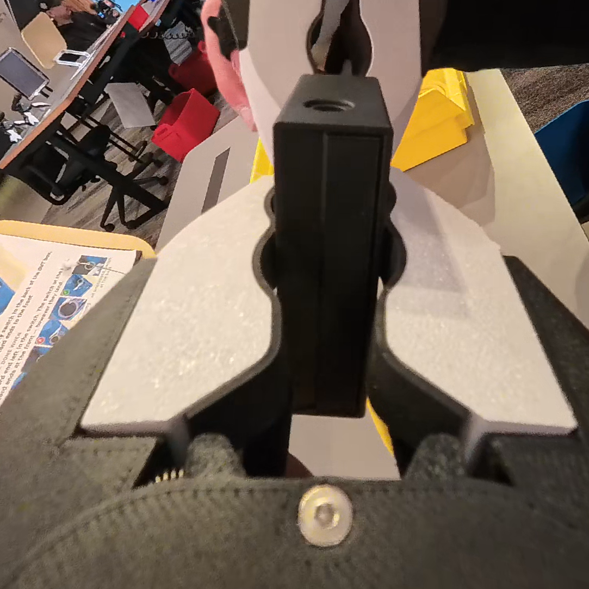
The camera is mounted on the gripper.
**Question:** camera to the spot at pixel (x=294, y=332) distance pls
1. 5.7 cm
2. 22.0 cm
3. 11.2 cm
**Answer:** 3

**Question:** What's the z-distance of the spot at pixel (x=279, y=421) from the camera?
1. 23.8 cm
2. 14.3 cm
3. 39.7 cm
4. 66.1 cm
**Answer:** 3

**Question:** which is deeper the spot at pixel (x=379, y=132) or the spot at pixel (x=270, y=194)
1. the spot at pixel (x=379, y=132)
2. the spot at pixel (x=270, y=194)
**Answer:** 2

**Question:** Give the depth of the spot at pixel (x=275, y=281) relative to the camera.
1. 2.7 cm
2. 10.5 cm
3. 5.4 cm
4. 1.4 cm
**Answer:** 2

